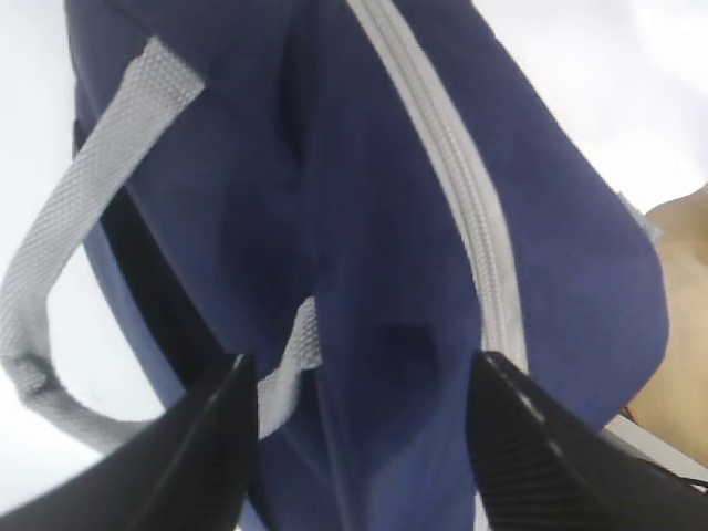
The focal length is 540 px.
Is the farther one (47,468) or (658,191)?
(658,191)

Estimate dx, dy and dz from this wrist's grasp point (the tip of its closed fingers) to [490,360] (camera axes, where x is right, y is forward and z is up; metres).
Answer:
(0.025, -0.010, 0.009)

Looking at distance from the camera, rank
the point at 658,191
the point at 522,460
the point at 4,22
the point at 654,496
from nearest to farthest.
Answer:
the point at 654,496 < the point at 522,460 < the point at 4,22 < the point at 658,191

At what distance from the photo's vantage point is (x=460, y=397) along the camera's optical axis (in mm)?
144

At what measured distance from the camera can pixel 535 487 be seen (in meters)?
0.083

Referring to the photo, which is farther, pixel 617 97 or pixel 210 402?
pixel 617 97

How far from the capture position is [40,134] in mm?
327

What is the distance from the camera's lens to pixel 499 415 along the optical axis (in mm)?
99

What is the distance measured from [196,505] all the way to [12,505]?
314 millimetres

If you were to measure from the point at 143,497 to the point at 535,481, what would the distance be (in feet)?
0.183

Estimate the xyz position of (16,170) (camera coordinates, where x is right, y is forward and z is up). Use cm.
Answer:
(-20.0, 32.6, 4.5)

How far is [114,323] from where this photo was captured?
0.336 metres

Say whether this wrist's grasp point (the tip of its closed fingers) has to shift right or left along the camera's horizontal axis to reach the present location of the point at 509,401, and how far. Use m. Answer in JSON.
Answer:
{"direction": "right", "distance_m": 0.025}

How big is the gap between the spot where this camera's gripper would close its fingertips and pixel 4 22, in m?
0.314

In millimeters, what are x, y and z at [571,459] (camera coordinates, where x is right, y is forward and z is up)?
(30, 77, -30)

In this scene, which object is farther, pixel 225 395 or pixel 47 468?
pixel 47 468

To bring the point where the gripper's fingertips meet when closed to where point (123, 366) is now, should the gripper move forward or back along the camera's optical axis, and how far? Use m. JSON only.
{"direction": "forward", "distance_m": 0.213}

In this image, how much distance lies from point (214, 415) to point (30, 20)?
31.5 cm

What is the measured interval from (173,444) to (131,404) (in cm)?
28.2

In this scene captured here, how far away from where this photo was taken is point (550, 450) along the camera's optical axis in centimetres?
8.0

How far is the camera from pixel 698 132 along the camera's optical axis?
1.355ft

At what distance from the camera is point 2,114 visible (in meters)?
0.314

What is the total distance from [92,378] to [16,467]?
2.49 inches

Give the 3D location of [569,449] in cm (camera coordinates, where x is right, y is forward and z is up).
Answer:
(3.1, 8.0, -2.9)

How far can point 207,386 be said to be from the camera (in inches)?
3.83

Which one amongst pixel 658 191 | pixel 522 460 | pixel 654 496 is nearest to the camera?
pixel 654 496
